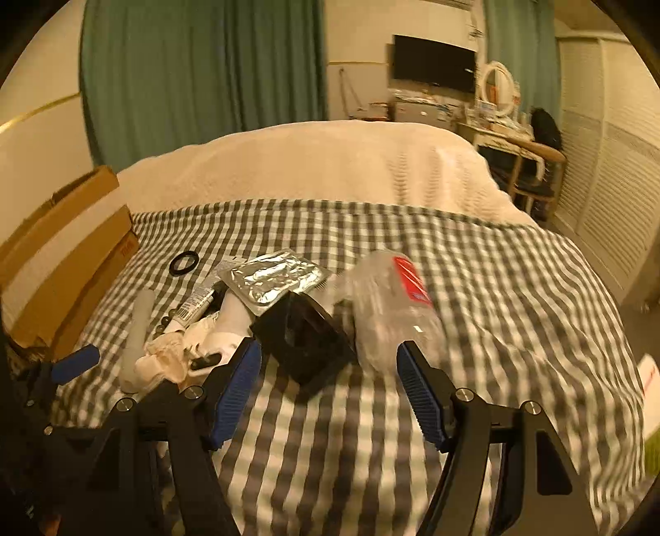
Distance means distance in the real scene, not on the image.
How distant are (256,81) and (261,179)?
2.188 meters

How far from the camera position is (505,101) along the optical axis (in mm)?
1404

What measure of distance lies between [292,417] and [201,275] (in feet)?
0.627

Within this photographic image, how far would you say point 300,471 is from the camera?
117mm

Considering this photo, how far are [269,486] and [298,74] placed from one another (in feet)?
8.085

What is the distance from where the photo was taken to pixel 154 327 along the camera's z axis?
8.04 inches

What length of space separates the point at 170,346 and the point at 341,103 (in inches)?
89.08

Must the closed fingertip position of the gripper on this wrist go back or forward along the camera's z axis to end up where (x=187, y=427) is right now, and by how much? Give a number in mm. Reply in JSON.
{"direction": "back", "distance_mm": 74}

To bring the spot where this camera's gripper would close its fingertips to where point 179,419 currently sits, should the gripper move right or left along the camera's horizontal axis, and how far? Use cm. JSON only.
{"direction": "left", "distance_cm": 4.6}

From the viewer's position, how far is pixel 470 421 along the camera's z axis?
5.9 cm

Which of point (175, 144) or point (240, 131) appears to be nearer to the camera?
point (175, 144)

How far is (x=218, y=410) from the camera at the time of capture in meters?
0.068

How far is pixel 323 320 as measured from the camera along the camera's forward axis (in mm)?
167

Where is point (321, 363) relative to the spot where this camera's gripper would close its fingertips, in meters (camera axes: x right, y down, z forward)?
(-0.006, 0.020, 0.029)

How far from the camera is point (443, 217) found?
0.957ft

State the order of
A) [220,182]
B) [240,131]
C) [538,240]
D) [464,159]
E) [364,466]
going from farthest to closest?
1. [240,131]
2. [464,159]
3. [220,182]
4. [538,240]
5. [364,466]

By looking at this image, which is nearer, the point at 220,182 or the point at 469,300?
the point at 469,300

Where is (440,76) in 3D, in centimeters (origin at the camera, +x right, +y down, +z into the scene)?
(91.8, -166.2, 147.0)

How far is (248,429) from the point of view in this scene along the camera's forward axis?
0.138 meters

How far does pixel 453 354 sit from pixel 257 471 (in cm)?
16.1

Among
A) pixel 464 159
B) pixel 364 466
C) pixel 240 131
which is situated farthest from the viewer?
pixel 240 131

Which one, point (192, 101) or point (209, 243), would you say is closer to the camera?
point (209, 243)

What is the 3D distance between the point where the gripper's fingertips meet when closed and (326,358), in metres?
0.034

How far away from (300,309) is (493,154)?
2070 mm

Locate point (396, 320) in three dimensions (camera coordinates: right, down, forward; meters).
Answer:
(0.046, 0.031, 0.173)

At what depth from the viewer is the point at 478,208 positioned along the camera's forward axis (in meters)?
0.341

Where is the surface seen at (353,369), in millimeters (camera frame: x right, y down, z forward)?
(17, 68, 176)
